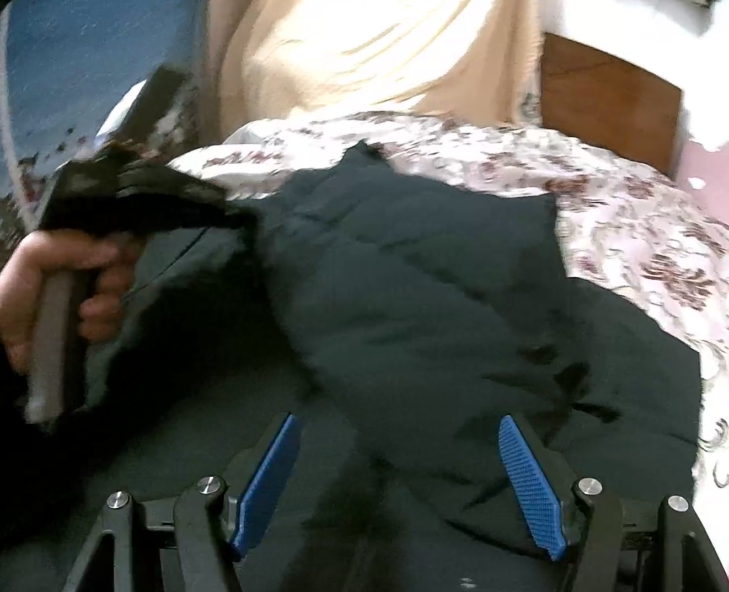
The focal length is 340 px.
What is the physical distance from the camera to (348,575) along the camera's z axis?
0.405 feet

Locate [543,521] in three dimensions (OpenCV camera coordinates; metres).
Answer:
(0.045, 0.057, 0.063)

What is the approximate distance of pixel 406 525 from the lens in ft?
0.476

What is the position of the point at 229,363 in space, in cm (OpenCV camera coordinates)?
(-9.2, 4.3, 21.3)

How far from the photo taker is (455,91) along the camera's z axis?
1.016 metres

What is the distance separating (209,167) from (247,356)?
39.4 cm

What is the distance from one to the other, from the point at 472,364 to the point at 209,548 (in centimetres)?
14.2

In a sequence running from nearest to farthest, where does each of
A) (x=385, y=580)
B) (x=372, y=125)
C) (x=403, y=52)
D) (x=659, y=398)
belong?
(x=385, y=580), (x=659, y=398), (x=372, y=125), (x=403, y=52)

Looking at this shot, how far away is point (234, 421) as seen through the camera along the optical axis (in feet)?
0.599

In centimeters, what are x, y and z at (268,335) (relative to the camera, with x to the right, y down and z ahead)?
(-6.8, 2.7, 23.2)

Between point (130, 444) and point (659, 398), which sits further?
point (659, 398)

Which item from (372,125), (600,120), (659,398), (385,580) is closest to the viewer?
(385,580)

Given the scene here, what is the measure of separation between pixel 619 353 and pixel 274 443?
0.884 ft

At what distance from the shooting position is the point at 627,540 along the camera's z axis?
0.049m

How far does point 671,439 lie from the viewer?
0.156 meters

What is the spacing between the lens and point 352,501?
152 mm

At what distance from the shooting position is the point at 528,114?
1175mm

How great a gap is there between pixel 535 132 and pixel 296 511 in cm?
136.8

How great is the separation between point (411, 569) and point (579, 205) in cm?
65.8

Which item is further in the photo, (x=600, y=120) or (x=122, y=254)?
(x=600, y=120)

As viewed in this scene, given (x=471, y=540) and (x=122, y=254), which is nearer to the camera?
(x=471, y=540)

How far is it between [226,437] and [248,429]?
1.5 cm

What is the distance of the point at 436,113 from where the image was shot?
100.9 centimetres
